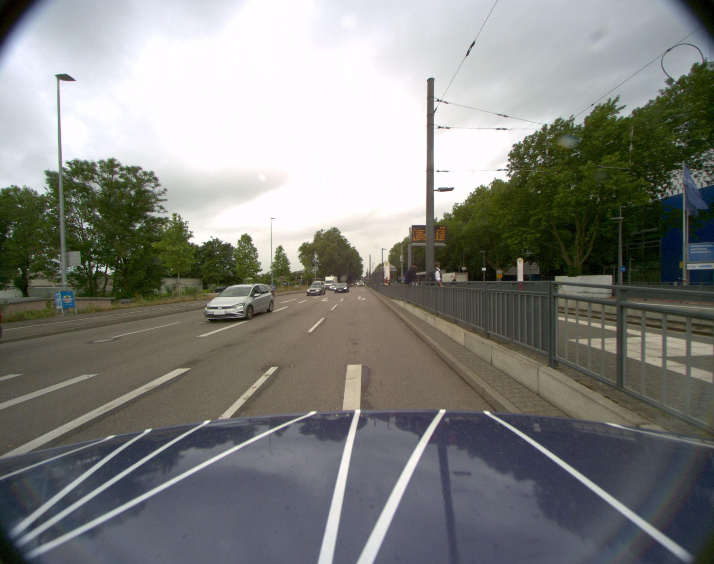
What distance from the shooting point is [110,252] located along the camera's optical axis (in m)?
28.7

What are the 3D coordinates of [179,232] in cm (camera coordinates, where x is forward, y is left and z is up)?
(2211, 1577, 462)

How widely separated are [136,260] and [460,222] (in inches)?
1954

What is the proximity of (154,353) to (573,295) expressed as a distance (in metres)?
22.6

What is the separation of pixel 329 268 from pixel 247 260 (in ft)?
141

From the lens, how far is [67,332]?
9379 mm

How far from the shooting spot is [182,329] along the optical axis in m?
9.83

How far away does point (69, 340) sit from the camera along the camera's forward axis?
8.39 metres

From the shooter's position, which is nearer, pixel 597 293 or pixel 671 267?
pixel 597 293

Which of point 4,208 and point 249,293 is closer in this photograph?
point 249,293

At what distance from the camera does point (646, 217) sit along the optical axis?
2681cm

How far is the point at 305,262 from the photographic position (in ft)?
218

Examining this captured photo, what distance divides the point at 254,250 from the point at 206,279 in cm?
4252

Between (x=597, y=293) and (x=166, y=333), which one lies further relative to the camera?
(x=597, y=293)

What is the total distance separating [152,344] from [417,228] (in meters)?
10.5

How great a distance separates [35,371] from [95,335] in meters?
5.00

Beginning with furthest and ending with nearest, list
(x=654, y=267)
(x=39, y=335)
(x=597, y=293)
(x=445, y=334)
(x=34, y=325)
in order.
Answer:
(x=654, y=267) > (x=597, y=293) > (x=34, y=325) > (x=39, y=335) > (x=445, y=334)

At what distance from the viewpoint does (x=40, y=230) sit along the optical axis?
2649cm

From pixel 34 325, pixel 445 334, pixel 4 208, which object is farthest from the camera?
pixel 4 208

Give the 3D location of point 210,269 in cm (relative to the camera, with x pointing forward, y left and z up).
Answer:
(6895, 4077, 413)

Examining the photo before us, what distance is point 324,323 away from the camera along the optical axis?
957 centimetres

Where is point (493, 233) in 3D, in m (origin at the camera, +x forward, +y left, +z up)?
(42.08, -22.74, 8.53)

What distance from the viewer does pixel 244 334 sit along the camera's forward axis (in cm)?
829
